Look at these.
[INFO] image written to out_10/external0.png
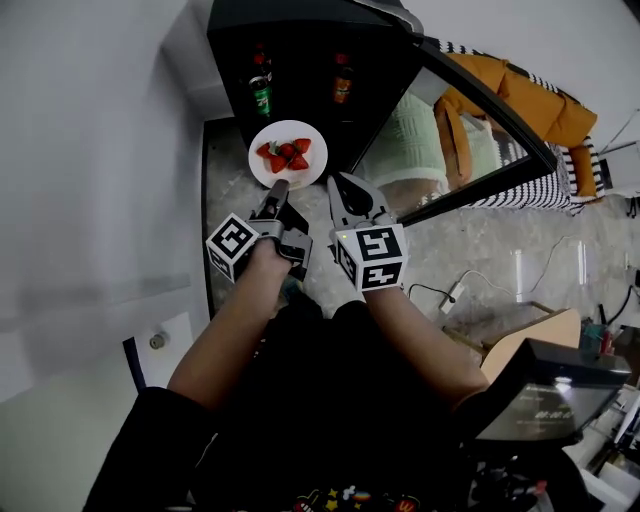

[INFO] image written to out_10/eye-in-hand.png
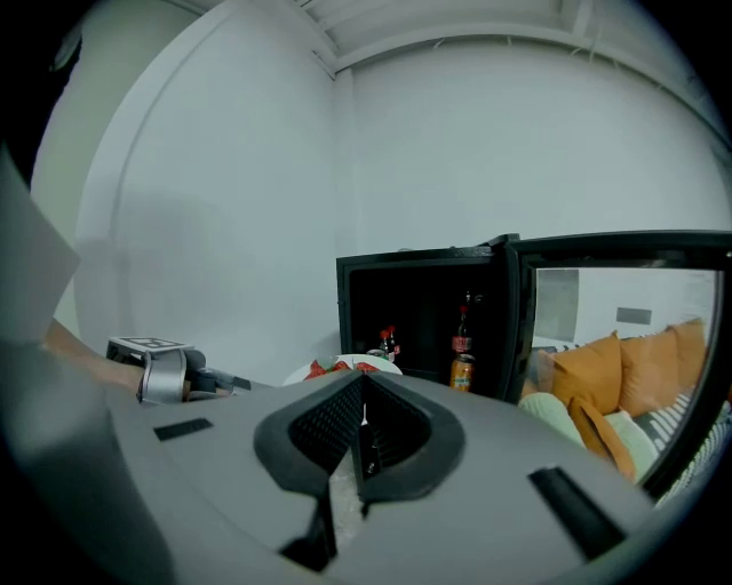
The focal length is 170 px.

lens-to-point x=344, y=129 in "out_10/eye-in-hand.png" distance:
87.9 cm
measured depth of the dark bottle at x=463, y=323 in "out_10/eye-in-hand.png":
42.4 cm
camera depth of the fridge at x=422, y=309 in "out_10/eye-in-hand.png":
52.5 cm
